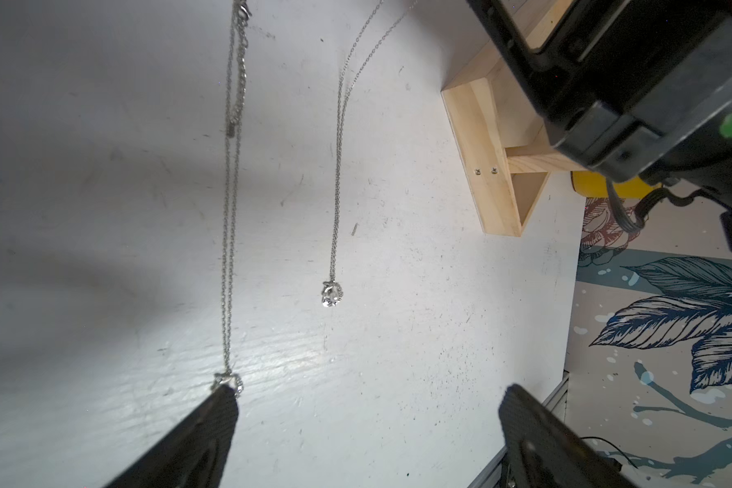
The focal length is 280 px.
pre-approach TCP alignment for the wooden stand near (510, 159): 4.8 inches right, 1.5 inches up
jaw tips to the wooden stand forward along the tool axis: 7.0 inches
